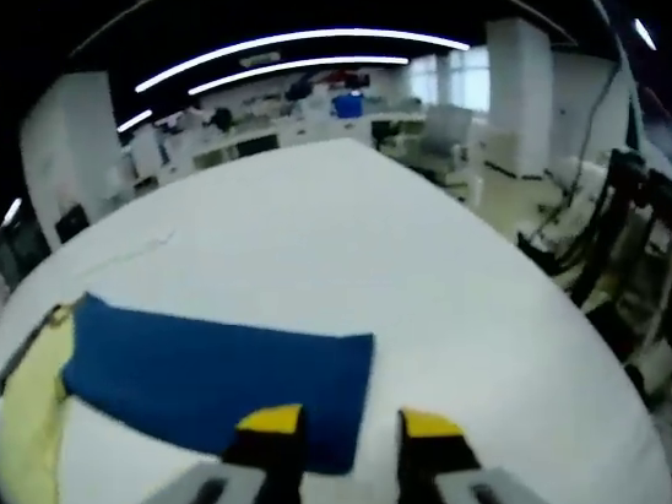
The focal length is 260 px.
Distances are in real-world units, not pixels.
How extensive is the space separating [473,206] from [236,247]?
251.2 centimetres

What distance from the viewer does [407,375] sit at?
0.134 m

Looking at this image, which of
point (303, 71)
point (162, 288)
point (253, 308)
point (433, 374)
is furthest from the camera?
point (303, 71)

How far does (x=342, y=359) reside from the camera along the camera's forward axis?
0.148 meters

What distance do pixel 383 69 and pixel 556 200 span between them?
5073mm

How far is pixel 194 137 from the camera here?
6.699ft

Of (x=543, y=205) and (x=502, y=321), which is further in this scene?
(x=543, y=205)

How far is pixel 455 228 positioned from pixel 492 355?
168mm

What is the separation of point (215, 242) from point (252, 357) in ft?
0.680

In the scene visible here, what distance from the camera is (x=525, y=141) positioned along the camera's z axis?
8.836 ft

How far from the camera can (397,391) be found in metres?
0.126

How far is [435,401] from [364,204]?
10.80 inches

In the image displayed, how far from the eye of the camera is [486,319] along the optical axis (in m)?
0.159

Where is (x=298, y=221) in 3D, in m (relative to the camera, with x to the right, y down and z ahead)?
(-0.048, -0.040, 0.327)

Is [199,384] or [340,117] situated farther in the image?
[340,117]

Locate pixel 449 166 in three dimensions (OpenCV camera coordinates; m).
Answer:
(0.884, -0.709, 1.832)

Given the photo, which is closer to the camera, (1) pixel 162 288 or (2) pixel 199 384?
(2) pixel 199 384

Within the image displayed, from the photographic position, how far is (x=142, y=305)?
8.76 inches

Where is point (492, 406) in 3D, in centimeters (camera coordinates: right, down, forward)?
(8.8, 8.4, 10.5)

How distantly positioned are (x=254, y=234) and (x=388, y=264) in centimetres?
17.4

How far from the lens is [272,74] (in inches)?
190.98

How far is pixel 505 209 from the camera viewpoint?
2.206m

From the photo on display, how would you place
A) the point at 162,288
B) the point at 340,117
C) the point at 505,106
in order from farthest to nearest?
the point at 505,106, the point at 340,117, the point at 162,288
